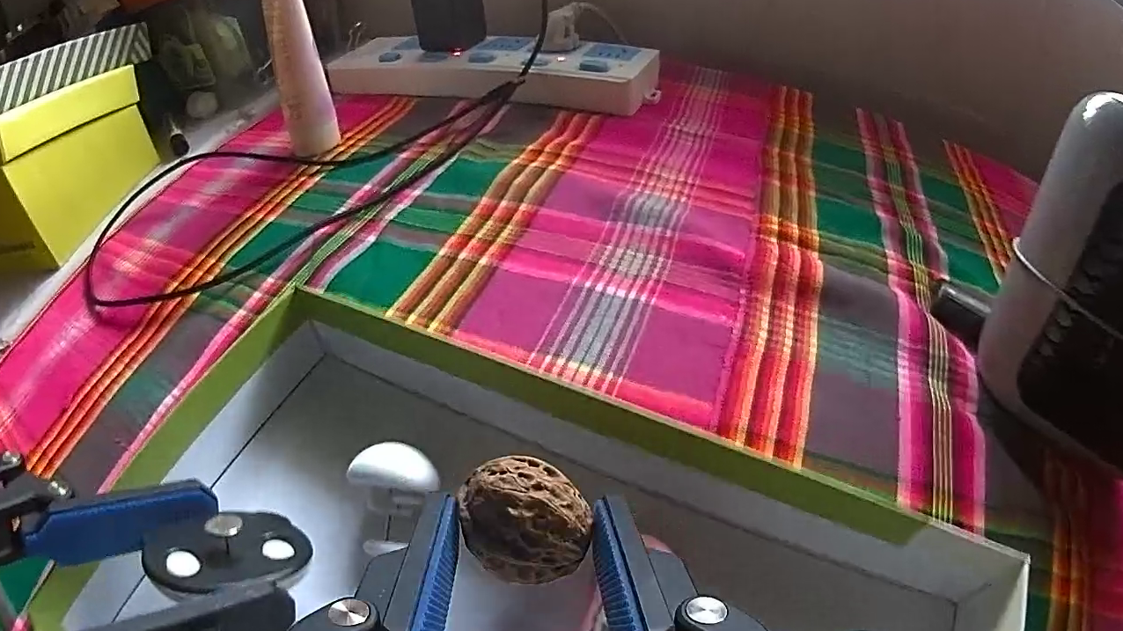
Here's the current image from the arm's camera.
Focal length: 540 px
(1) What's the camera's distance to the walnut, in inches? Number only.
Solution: 4.3
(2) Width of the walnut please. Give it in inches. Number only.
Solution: 1.2
